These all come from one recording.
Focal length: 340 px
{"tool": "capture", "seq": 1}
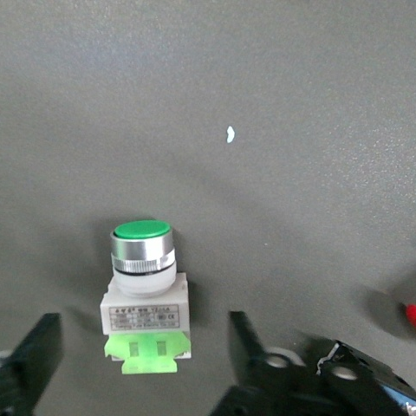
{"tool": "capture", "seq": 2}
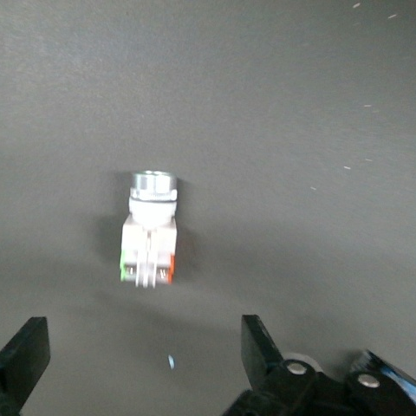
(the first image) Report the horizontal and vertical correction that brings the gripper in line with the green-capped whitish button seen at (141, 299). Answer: 0.0 cm left and 2.8 cm up to line up with the green-capped whitish button seen at (141, 299).
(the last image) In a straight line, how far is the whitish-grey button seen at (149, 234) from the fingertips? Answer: 5.5 cm away.
